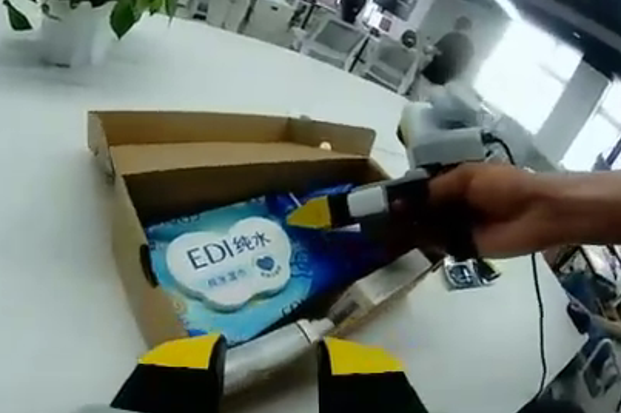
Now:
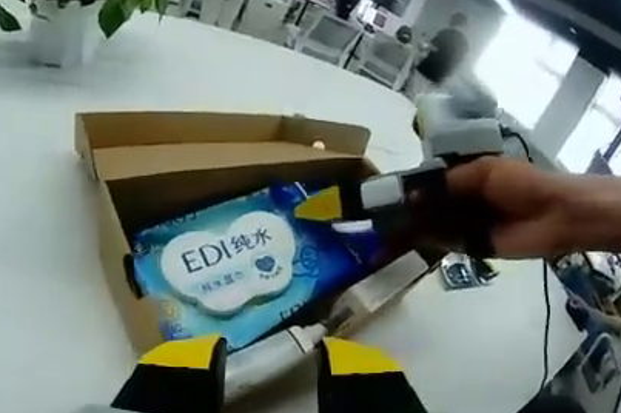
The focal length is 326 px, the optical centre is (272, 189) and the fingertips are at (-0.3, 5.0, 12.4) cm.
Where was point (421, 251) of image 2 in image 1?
[422, 250]
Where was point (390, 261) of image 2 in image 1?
[391, 260]
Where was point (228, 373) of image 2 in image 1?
[231, 367]
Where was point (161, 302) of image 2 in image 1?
[169, 295]
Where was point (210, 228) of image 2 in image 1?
[213, 229]
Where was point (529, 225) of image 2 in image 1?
[511, 224]
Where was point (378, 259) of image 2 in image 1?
[375, 260]
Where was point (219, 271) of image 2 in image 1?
[223, 269]
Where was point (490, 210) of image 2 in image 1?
[473, 212]
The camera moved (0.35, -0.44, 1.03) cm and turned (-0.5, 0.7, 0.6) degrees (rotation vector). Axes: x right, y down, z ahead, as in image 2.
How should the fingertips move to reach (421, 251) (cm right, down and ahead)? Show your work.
Same point in image 1: (422, 250)
Lens distortion: too large to triangulate
Depth ≈ 30.9 cm
Right of the camera ≈ 15.5 cm
Down from the camera ≈ 6.5 cm
From the fingertips = (right, down, depth) - fingertips = (15.5, 6.5, 30.9) - (-0.3, 5.0, 12.4) = (15.8, 1.5, 18.5) cm
Between the fingers? no
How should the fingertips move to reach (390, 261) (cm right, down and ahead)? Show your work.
Same point in image 1: (391, 260)
Lens distortion: small
Without the rotation = (391, 260) rotated by (0.5, -0.7, -0.6) degrees = (387, 256)
Shift in y = 256 - 261 = -5 px, too small to triangulate
Depth ≈ 28.9 cm
Right of the camera ≈ 11.2 cm
Down from the camera ≈ 6.8 cm
From the fingertips = (right, down, depth) - fingertips = (11.2, 6.8, 28.9) - (-0.3, 5.0, 12.4) = (11.5, 1.8, 16.5) cm
Between the fingers? no
